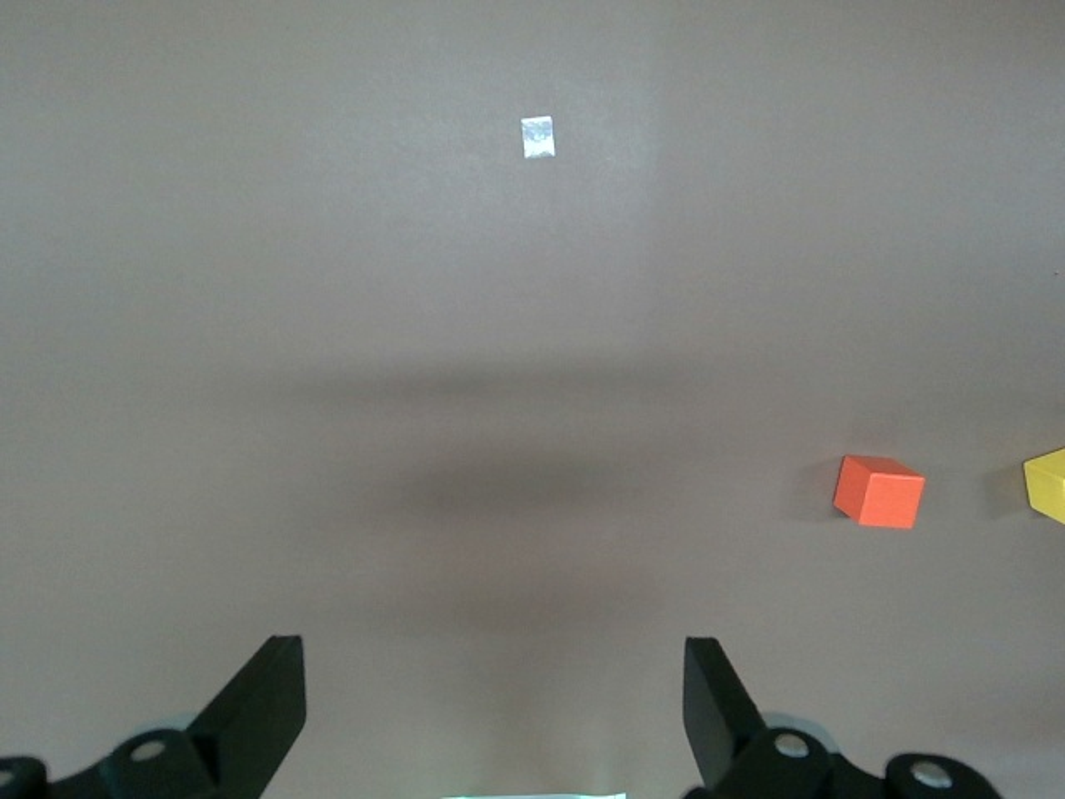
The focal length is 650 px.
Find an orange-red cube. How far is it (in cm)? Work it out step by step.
Position in the image: (877, 490)
Endpoints: (872, 525), (886, 458)
Apparent size = √((886 - 872)² + (525 - 458)²) = 68 px
Actual size ≈ 6.3 cm
Depth = focal length · actual size / apparent size = 650 · 6.3 / 68 = 60.2 cm
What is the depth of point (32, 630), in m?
0.588
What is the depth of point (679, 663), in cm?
63.3
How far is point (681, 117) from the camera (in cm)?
51.4
